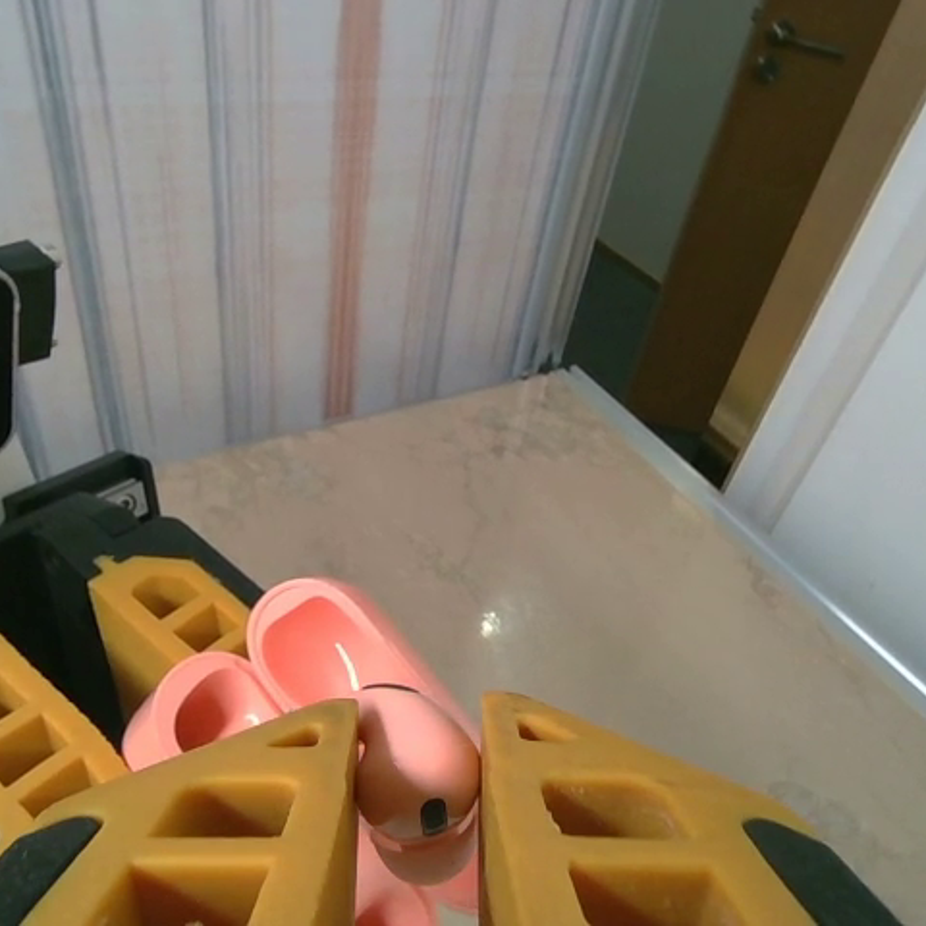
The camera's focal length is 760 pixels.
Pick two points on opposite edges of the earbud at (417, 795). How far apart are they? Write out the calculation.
Physical span ≈ 2.4 cm
Opposite edges: (416, 690), (419, 881)
Span in the image = √((419 − 416)² + (881 − 690)²) = 191 px
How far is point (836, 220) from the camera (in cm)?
62.8
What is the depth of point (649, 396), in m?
1.973
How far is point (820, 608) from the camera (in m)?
0.621
